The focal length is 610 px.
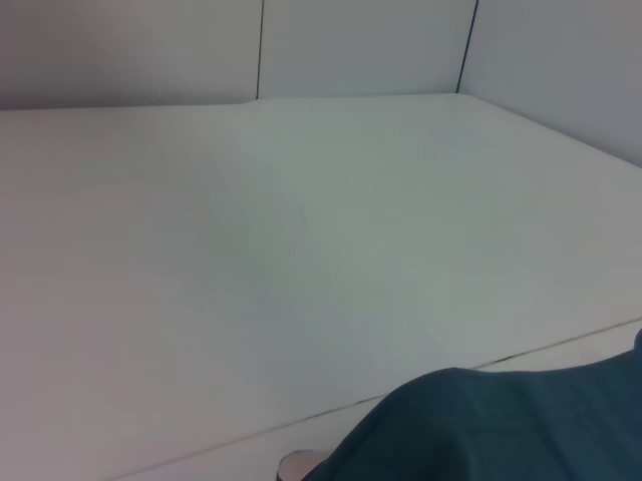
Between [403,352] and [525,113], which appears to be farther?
[525,113]

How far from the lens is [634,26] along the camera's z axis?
0.796m

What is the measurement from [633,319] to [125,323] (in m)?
0.369

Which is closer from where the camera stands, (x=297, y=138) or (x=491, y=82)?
(x=297, y=138)

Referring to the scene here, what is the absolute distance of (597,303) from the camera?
48.1 centimetres

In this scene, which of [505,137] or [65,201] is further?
[505,137]

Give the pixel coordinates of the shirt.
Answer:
[502,422]

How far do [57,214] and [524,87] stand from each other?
734 millimetres

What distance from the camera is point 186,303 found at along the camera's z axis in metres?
0.418

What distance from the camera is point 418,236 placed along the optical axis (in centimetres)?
54.9

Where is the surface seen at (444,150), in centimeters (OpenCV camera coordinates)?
(16.5, -11.9, 77.4)

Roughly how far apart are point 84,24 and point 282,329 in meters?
0.510

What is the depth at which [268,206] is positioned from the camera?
568 mm

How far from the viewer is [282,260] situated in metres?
0.484

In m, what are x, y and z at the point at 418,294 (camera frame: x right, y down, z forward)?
(0.079, 0.038, 0.463)

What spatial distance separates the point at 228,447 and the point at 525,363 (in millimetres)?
203

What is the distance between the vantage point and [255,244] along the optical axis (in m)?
0.502

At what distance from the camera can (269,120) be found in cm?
79.6
